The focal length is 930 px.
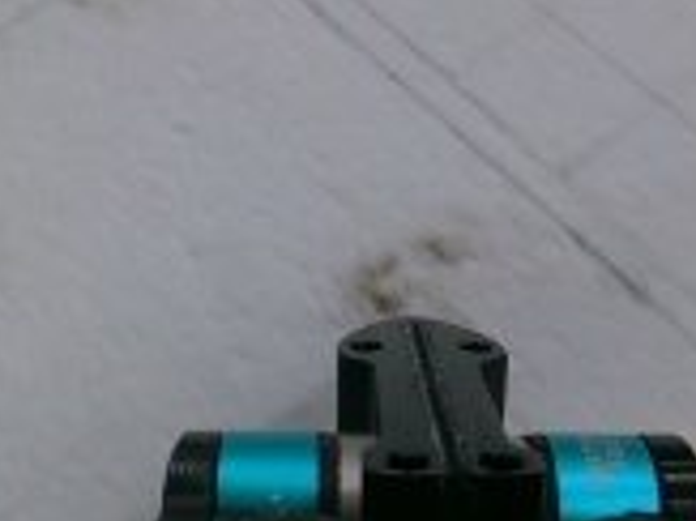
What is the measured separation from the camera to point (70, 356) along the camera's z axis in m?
0.120

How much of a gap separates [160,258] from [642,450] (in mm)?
71

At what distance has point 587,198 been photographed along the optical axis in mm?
132

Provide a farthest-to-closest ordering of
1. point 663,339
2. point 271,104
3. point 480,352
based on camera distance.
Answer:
point 271,104
point 663,339
point 480,352

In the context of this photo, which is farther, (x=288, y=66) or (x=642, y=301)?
(x=288, y=66)

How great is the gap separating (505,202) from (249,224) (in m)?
0.036

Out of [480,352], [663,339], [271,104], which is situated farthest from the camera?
[271,104]

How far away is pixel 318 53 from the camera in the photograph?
14.6 cm

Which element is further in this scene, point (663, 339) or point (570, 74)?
point (570, 74)

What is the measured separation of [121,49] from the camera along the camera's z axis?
0.483 feet

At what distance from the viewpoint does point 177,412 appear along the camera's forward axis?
115 mm

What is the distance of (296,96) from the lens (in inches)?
5.57

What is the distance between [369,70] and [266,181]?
2.5cm

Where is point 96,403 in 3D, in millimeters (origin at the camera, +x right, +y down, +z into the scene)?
(-32, 18, 116)

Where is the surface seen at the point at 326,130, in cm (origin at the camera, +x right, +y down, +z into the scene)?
(-0.3, -1.9, 13.8)

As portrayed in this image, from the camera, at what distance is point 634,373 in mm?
117

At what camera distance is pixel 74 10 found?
0.498 feet

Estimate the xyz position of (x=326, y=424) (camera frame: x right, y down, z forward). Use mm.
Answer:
(-3, 19, 105)

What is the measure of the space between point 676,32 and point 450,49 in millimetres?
35

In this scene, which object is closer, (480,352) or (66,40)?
(480,352)

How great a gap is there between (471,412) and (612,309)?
0.046m

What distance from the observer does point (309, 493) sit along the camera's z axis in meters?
0.080
